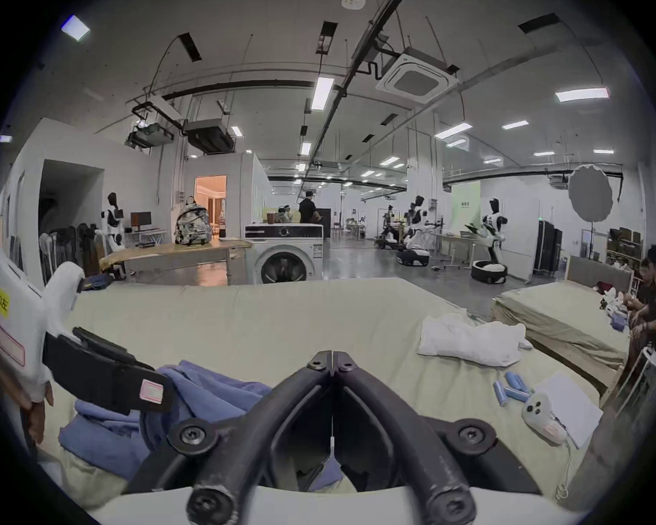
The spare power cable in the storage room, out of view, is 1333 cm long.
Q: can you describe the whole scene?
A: A black gripper reaches over a bed with a pale sheet, with a crumpled blue cloth on the left and a white cloth and a few small items on the right. Behind it are a front-loading washing machine, a wooden table and several robots on a grey floor. The room is large, with ceiling strip lights and exposed ducts, and another bed stands to the right.
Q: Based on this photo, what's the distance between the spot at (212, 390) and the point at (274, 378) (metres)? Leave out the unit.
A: 0.13
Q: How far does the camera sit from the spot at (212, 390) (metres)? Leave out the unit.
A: 0.29
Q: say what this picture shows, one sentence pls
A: A wrist-camera view of a black gripper over a bed with crumpled cloths on it, in a large indoor space with a washing machine and several robots behind.
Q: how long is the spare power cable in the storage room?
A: The spare power cable is 1333 cm long.
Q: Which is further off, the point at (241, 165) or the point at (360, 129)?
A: point at (360, 129)
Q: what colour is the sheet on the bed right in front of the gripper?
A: pale yellow-green
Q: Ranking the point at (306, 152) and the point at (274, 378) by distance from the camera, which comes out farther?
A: point at (306, 152)
